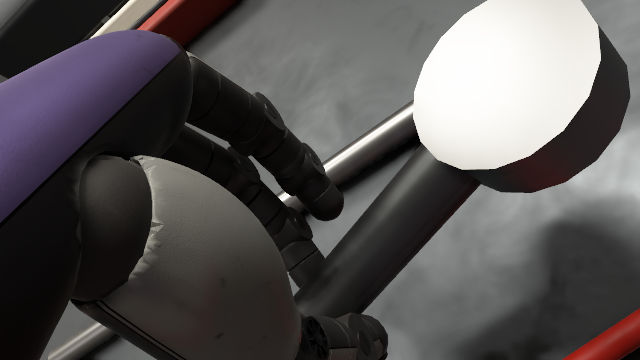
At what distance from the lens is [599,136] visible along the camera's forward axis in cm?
20.5

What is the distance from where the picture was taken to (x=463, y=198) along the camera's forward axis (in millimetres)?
241

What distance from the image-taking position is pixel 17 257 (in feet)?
0.306

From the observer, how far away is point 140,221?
0.403 ft

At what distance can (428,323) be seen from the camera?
0.360 metres

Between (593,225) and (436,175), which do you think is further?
(593,225)

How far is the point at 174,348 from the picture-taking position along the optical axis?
0.136 metres

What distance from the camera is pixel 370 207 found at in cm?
25.7

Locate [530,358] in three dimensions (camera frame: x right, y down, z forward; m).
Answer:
(0.136, 0.115, 0.313)

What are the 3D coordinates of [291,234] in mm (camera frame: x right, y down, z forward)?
(-17, 33, 293)

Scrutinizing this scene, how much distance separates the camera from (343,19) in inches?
21.90

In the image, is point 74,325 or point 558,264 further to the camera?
point 74,325

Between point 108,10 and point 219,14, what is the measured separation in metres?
1.645

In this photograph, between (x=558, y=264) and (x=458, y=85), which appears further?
(x=558, y=264)

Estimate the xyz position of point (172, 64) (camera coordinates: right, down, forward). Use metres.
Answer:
(-0.055, -0.043, 0.182)

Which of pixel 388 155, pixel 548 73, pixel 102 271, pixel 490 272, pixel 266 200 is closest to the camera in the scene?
pixel 102 271

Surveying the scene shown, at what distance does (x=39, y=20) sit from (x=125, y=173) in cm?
233.0

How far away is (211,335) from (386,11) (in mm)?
456

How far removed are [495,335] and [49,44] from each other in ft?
7.687

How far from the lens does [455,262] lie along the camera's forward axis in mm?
367

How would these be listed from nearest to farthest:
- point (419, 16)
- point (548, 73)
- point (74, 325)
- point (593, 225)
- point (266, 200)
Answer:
1. point (548, 73)
2. point (266, 200)
3. point (593, 225)
4. point (419, 16)
5. point (74, 325)

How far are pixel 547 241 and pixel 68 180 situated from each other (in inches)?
12.32
